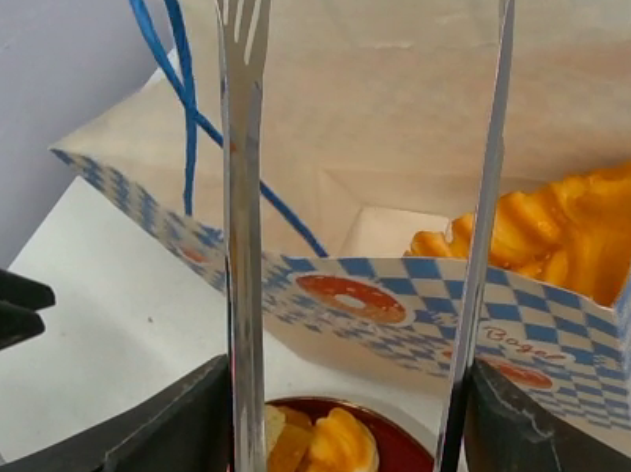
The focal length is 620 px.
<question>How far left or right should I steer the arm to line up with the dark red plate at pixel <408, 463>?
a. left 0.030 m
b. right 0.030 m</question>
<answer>b</answer>
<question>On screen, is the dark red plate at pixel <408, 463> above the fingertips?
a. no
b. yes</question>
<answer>a</answer>
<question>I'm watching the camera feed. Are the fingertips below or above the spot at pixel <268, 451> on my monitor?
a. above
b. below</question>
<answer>a</answer>
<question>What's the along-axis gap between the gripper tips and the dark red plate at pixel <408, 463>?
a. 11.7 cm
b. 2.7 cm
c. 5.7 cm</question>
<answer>a</answer>
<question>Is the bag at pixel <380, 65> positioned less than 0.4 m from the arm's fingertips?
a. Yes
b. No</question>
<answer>a</answer>
